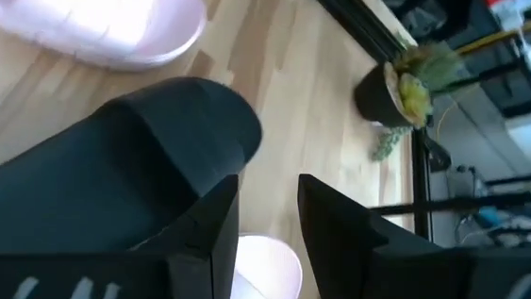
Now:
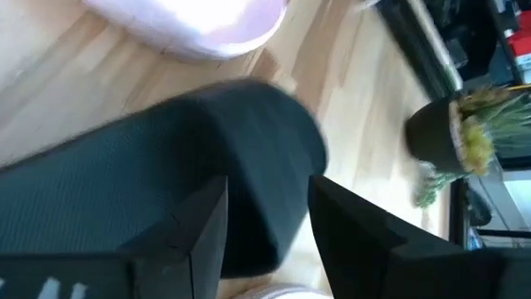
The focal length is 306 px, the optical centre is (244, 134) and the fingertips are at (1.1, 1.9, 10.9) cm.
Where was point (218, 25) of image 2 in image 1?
[148, 42]
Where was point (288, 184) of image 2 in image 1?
[214, 163]
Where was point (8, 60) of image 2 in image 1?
out of view
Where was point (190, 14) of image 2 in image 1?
[122, 38]
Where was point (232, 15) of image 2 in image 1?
[158, 30]
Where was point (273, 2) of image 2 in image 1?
[194, 13]
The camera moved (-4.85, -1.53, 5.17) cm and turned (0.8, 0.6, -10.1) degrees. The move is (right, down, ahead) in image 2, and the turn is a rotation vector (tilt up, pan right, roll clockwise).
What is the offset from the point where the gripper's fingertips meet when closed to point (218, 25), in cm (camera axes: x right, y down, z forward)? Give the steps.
In image 1: (148, 42)
Lens distortion: small
Without the rotation = (148, 42) rotated by (-0.8, -0.6, 10.1) degrees = (162, 31)
Shift in x = 162 − 218 = -56 px
Pixels from centre = 162 − 244 = -82 px
Depth = (focal length × move right − pixels from centre × move ahead) ÷ shift = (306 × (-4.85) − (-82) × 5.17) ÷ (-56) = (-1484.1 − (-423.94)) ÷ (-56) = -1060.16 ÷ (-56) = 18.9 cm
Right of the camera = (x − centre x) × depth ÷ focal length = (218 − 244) × 18.9 ÷ 306 = -1.6 cm
Down from the camera = (y − centre y) × depth ÷ focal length = (25 − 134) × 18.9 ÷ 306 = -6.7 cm
Offset = (right, down, depth) − fingertips = (-1.6, -6.7, 18.9) − (1.1, 1.9, 10.9) = (-2.7, -8.6, 8.0) cm
If I closed now, would that point be between the fingertips? no
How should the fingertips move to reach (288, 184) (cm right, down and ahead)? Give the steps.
In image 1: (214, 163)
Lens distortion: small
Without the rotation = (214, 163) rotated by (-0.8, -0.6, 10.1) degrees = (206, 161)
Shift in x = 206 − 288 = -82 px
Pixels from centre = 206 − 244 = -38 px
Depth = (focal length × move right − pixels from centre × move ahead) ÷ shift = (306 × (-4.85) − (-38) × 5.17) ÷ (-82) = (-1484.1 − (-196.46)) ÷ (-82) = -1287.64 ÷ (-82) = 15.7 cm
Right of the camera = (x − centre x) × depth ÷ focal length = (288 − 244) × 15.7 ÷ 306 = 2.3 cm
Down from the camera = (y − centre y) × depth ÷ focal length = (184 − 134) × 15.7 ÷ 306 = 2.6 cm
Offset = (right, down, depth) − fingertips = (2.3, 2.6, 15.7) − (1.1, 1.9, 10.9) = (1.2, 0.7, 4.8) cm
If I closed now, would that point be between the fingertips? no
